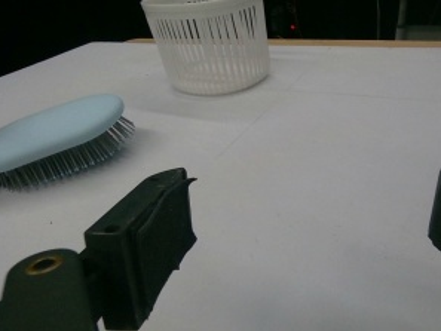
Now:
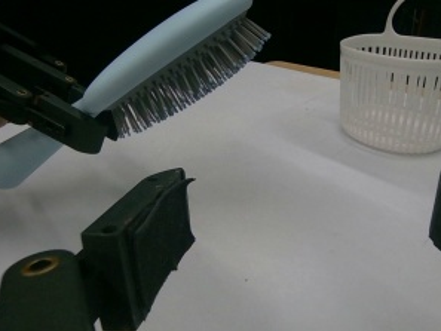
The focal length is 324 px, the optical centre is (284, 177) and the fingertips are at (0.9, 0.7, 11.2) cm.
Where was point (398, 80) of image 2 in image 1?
[202, 26]
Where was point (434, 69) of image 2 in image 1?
[226, 6]
